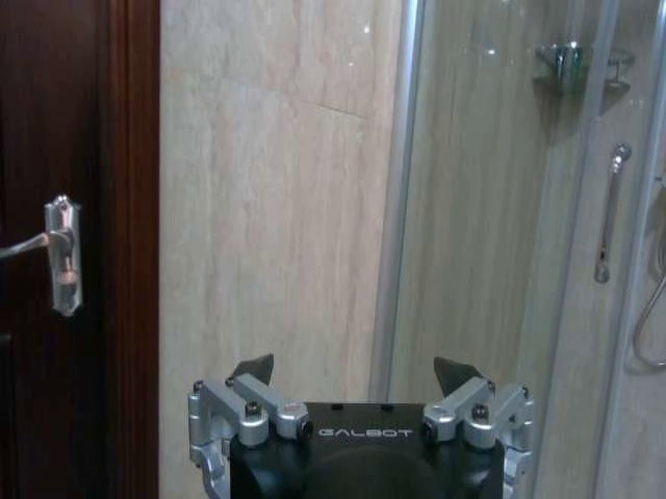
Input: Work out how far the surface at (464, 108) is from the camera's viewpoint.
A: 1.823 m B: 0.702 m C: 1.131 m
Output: B: 0.702 m
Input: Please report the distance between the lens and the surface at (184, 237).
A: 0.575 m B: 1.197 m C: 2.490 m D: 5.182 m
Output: A: 0.575 m
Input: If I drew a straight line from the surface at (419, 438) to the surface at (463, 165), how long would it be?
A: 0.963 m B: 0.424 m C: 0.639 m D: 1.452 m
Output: C: 0.639 m
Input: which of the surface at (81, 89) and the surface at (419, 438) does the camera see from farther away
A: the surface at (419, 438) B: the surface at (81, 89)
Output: B: the surface at (81, 89)
